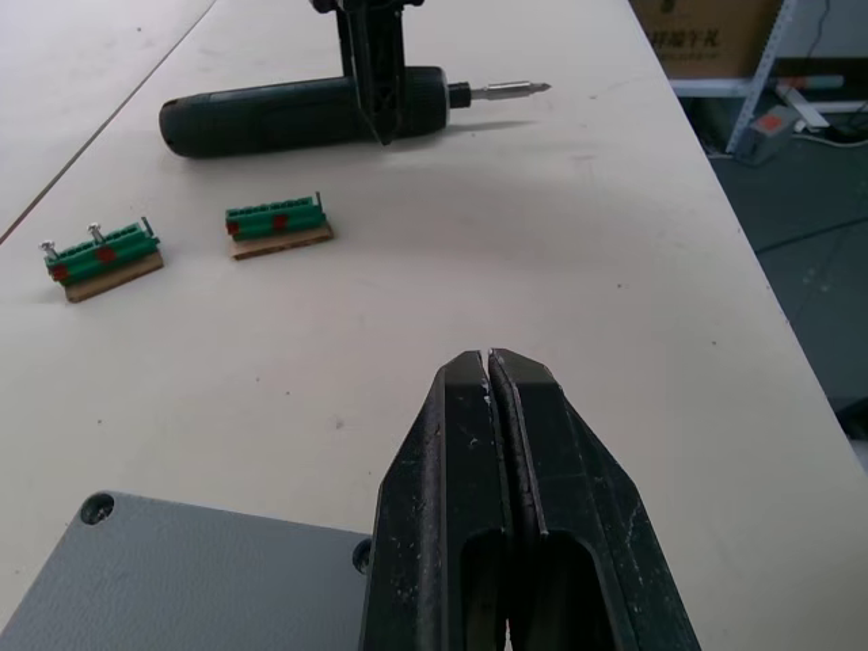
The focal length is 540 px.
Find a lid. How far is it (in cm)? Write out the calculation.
Pixel: (191, 571)
Edge pixels: (41, 570), (353, 570)
Apparent span = 353 − 41 = 312 px
Real span ≈ 6.9 cm
Distance = focal length × real span / apparent span = 540 × 6.9 / 312 = 11.9 cm
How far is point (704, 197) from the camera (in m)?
0.294
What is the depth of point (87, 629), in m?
0.109
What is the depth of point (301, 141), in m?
0.322
